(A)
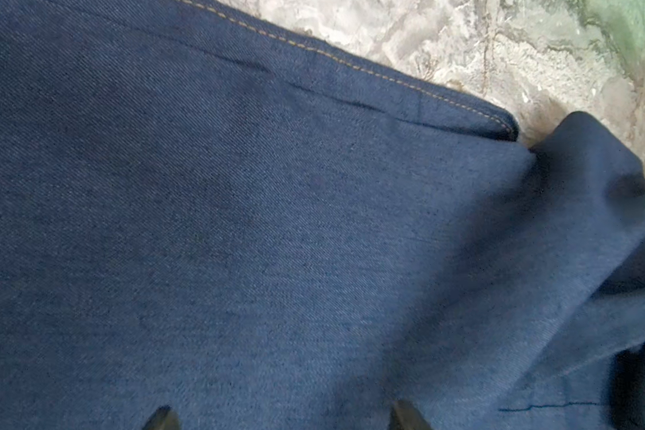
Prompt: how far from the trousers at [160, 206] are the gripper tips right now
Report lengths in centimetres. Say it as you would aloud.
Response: Eight centimetres

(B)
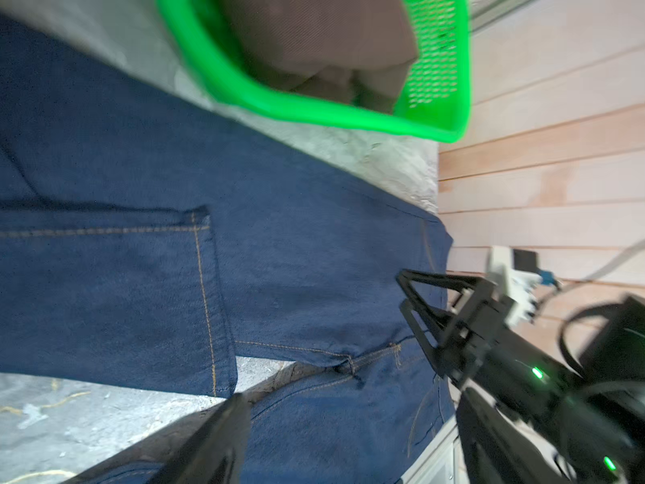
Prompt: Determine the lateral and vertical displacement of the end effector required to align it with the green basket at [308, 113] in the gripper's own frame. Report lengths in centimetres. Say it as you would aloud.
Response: Left by three centimetres, up by eight centimetres

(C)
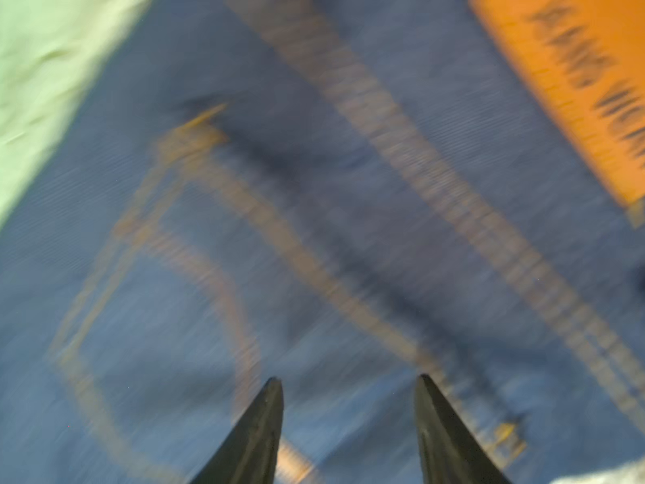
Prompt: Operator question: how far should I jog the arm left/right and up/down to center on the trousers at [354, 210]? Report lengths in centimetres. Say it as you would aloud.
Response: Right by zero centimetres, up by five centimetres

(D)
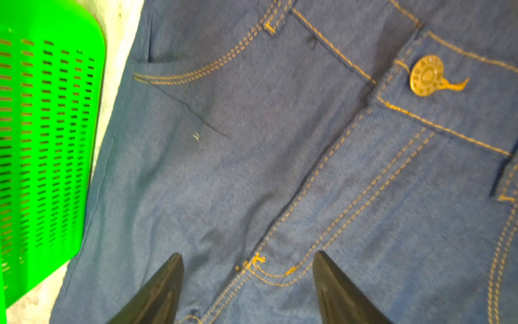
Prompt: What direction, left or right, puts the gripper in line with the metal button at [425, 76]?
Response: Right

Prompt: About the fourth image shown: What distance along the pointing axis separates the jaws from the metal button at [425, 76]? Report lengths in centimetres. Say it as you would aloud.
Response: Six centimetres

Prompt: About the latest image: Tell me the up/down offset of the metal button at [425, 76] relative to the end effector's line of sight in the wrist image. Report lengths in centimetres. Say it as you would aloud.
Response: Up by eight centimetres

